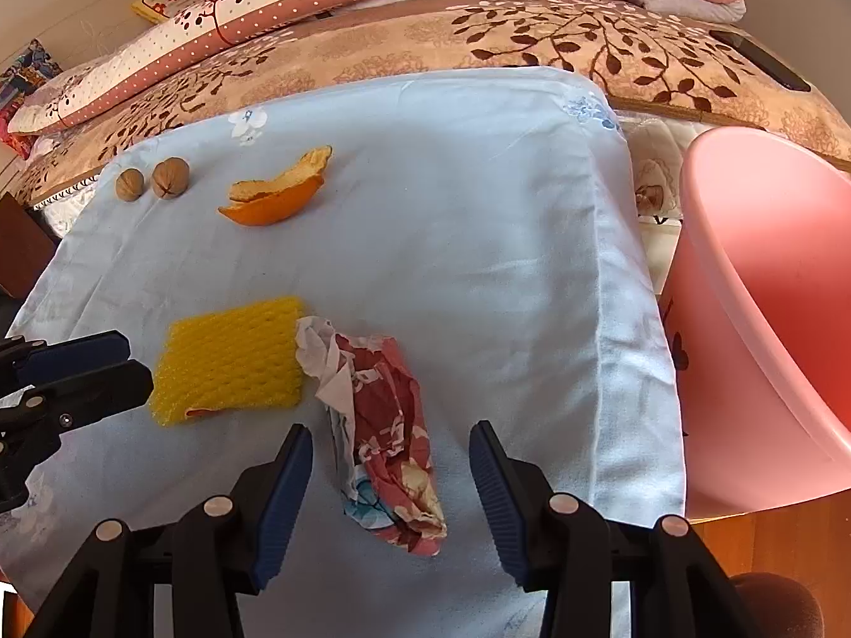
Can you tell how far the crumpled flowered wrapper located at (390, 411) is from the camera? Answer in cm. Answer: I'd say 11.7 centimeters.
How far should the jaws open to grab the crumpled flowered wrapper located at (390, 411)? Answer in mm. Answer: I'd estimate 29 millimeters.
